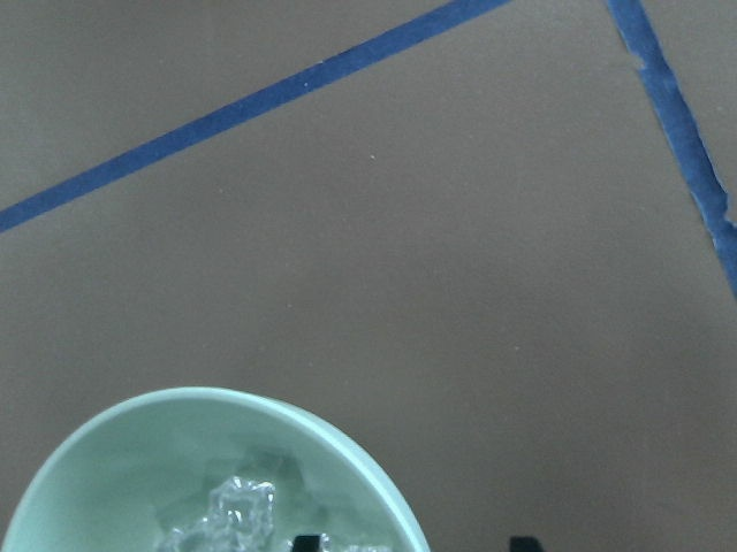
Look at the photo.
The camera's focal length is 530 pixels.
The distance from the camera to point x=280, y=244 is 20.8 centimetres.
Depth comparison of point x=45, y=189 and point x=324, y=194: the farther is point x=45, y=189.
Checking point x=192, y=270 against point x=521, y=426, the one with less depth is point x=521, y=426.
Along the optical axis, point x=200, y=257 is offset behind point x=530, y=415 by 3.9 centimetres.
